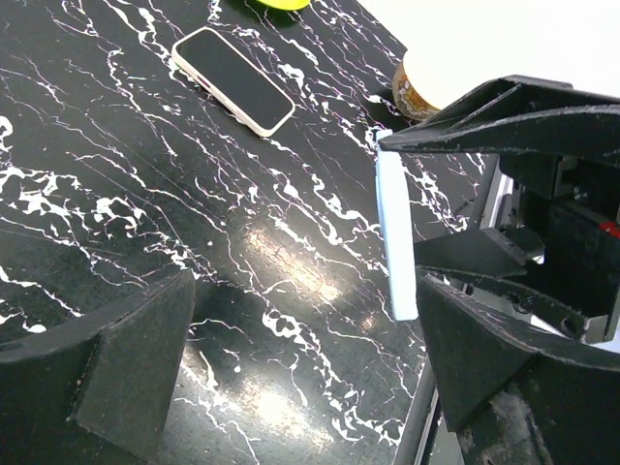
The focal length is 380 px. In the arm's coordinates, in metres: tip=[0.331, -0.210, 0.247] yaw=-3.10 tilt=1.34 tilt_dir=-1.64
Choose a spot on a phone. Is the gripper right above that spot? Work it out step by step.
Phone: pixel (203, 53)
Going straight down, the gripper lands at: (191, 357)
Gap right in the image: about -0.042 m (measured in the arm's xy plane; from this camera angle, the point appears right of the landing spot)
Gap up in the image: about 0.346 m
Image right, in the arm's axes = (cos(yaw), sin(yaw)) = (cos(-3.10), sin(-3.10)) = (-0.999, -0.042)
Image up, in the arm's axes = (-sin(yaw), cos(yaw)) = (0.042, -0.999)
Move = gap right * image right + gap up * image up = -0.042 * (-0.999, -0.042) + 0.346 * (0.042, -0.999) = (0.056, -0.344) m
Goal = tip + move = (0.331, -0.210) + (0.056, -0.344) = (0.387, -0.554) m
Distance to move = sqrt(0.056^2 + (-0.344)^2) = 0.349 m
Lined up (within 0.02 m)? 0.349 >= 0.02, so no
